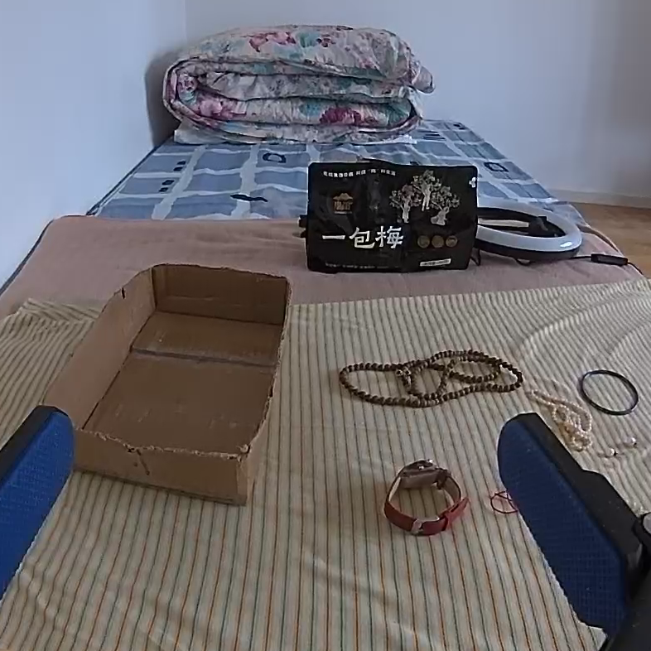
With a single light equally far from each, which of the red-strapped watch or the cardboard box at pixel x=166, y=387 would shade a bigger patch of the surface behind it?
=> the cardboard box
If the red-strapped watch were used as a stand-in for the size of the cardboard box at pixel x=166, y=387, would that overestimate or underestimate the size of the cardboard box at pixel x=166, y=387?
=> underestimate
